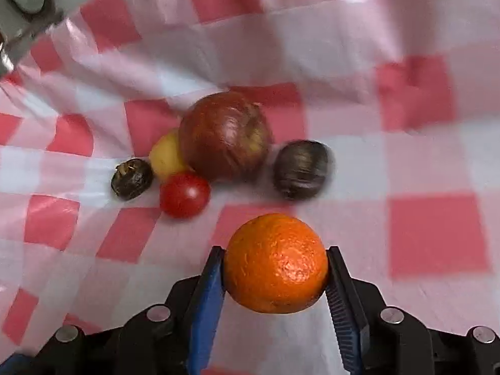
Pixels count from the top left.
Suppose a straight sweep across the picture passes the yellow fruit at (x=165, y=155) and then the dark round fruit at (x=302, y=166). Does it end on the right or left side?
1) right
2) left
1
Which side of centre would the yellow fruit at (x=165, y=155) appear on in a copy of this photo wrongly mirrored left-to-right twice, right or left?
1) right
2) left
2
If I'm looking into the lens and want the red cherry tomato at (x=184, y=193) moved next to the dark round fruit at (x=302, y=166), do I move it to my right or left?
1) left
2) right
1
